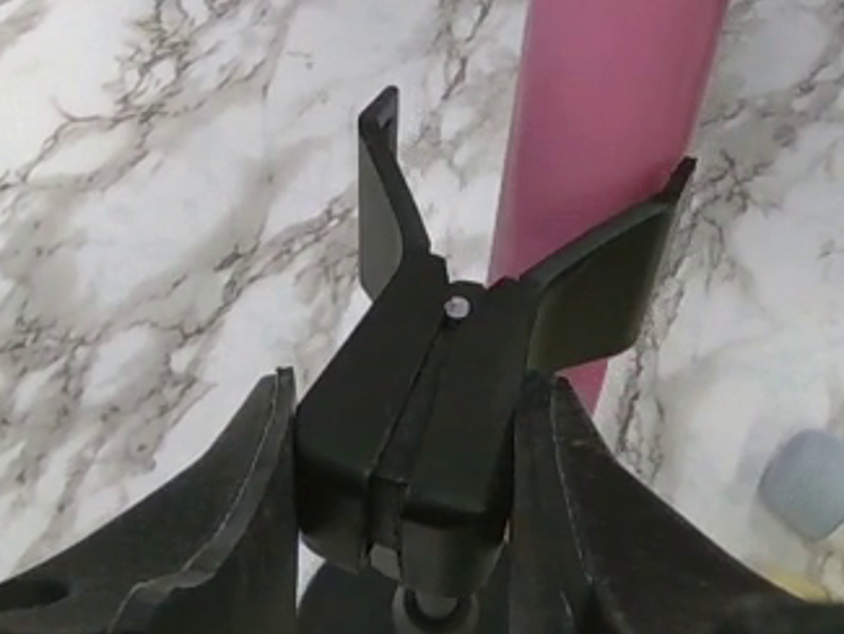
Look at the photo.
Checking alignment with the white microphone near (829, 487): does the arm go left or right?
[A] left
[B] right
[B] right
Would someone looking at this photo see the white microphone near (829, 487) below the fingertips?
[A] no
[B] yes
[B] yes
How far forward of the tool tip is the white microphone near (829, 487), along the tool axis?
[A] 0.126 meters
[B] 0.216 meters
[A] 0.126 meters
